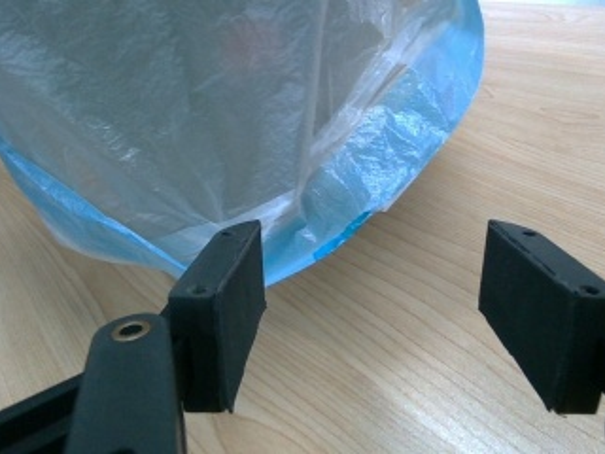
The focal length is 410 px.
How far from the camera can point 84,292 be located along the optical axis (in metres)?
0.245

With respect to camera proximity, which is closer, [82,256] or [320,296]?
[320,296]

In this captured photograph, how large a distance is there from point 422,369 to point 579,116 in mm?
215

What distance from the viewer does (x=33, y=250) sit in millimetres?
290

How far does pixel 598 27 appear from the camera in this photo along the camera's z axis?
1.156 feet

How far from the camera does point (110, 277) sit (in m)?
0.249

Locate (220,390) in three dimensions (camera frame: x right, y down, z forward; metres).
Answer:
(-0.014, 0.029, 0.074)

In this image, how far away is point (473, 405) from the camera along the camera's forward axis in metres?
0.144

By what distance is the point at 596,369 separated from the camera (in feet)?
0.221

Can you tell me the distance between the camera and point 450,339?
0.545 feet

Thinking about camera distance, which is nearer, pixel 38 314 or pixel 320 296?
pixel 320 296

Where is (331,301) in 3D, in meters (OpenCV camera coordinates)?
(0.014, 0.036, 0.195)

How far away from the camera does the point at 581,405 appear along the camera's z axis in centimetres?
7.0

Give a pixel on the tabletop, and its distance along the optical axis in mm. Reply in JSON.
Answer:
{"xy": [377, 301], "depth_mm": 189}

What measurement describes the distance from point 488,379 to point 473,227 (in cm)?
8.4

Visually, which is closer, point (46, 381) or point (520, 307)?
point (520, 307)

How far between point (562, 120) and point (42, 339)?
33.6cm

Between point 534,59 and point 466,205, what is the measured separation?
0.201 meters
